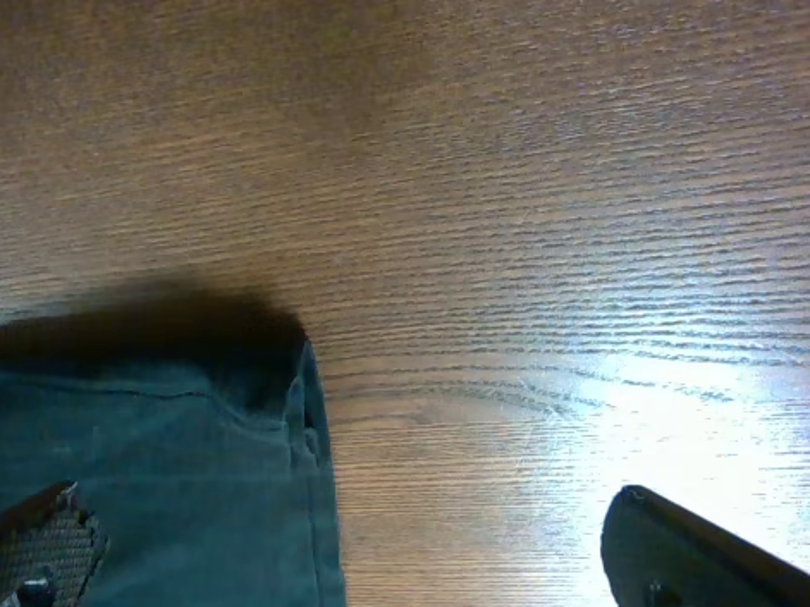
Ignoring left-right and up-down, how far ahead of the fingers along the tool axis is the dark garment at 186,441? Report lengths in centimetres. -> About 9.5 centimetres.
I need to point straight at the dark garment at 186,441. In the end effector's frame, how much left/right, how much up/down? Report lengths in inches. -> 2.4 inches left / 2.4 inches down.
